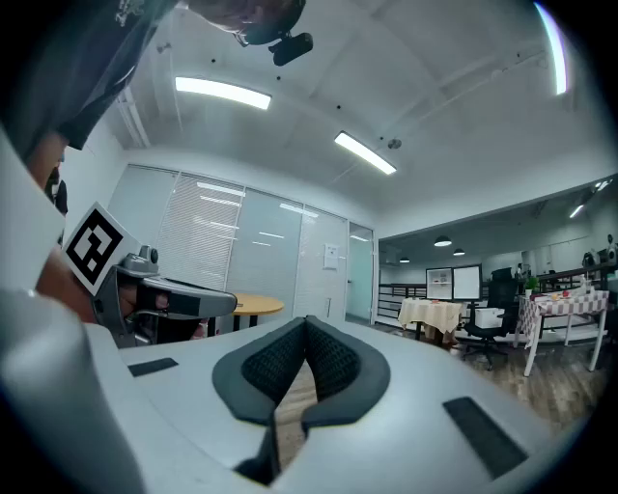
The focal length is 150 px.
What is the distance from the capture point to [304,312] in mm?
2326

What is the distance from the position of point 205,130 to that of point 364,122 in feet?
9.523

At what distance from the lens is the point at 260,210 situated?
2328 millimetres

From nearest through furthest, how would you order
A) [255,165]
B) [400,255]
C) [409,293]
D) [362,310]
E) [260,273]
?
[260,273] < [255,165] < [409,293] < [362,310] < [400,255]

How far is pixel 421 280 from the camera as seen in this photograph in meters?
4.158

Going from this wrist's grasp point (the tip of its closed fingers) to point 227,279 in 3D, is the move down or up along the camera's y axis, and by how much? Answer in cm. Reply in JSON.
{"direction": "down", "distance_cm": 43.5}

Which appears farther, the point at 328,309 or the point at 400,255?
the point at 400,255

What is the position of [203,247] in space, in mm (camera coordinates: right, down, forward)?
(-1467, 34, 1805)

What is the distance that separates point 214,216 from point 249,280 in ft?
3.575

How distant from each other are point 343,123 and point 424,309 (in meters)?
3.118

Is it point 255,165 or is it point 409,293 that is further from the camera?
point 409,293

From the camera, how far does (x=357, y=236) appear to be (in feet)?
11.565

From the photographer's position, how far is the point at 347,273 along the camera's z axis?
2.933 metres

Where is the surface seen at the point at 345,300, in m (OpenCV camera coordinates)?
(0.766, 1.118, 2.771)

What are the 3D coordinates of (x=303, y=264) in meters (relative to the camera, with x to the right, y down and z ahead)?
(-0.060, 0.344, 2.505)

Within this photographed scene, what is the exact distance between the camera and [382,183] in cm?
311.7

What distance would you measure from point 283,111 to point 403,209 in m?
3.183

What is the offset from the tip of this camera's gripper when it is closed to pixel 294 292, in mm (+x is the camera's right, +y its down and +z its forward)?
(-208, 734, 2214)

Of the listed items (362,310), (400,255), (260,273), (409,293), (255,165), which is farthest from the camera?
(400,255)

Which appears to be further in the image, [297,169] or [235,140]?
[297,169]

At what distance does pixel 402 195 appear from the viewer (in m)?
3.030

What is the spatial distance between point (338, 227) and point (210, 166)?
2.739m

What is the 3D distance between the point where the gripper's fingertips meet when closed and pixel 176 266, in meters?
2.329

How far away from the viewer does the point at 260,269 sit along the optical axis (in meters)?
2.146

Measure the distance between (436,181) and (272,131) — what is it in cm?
337.0

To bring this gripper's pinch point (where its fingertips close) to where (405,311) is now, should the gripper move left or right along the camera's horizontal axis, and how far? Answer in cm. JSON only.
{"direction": "right", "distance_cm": 143.1}

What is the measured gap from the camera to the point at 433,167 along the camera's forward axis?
2.321 meters
